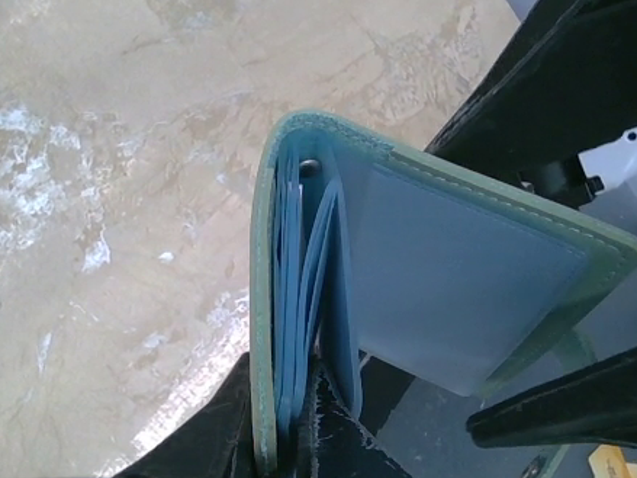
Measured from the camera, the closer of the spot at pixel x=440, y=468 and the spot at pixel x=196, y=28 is the spot at pixel x=440, y=468.
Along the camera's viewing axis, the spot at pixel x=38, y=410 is 34 cm out.
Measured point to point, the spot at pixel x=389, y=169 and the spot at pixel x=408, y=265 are 3 cm apart.
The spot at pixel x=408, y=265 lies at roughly 14 cm from the camera.
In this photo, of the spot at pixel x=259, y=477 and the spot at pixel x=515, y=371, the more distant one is the spot at pixel x=515, y=371.
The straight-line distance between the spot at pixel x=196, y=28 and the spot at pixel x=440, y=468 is 44 cm.
